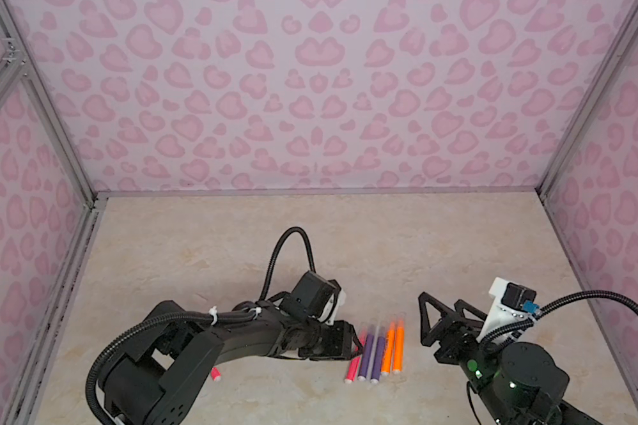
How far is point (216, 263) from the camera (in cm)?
109.4
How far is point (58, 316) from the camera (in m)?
1.033
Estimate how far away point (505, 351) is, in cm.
55.5
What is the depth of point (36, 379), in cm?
94.1
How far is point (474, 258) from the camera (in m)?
1.100
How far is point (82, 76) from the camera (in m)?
1.012
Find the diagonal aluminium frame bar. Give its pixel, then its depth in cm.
(2, 82), 87.1 cm
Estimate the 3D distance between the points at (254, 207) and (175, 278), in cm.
27.4
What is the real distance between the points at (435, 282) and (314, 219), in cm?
32.3
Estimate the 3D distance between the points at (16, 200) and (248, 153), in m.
0.513
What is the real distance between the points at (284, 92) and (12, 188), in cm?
59.4
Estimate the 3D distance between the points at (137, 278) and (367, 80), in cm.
66.8
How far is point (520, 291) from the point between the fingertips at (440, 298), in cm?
14.3
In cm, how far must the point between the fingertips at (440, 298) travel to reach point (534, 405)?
22.0
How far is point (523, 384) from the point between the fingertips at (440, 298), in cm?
22.2
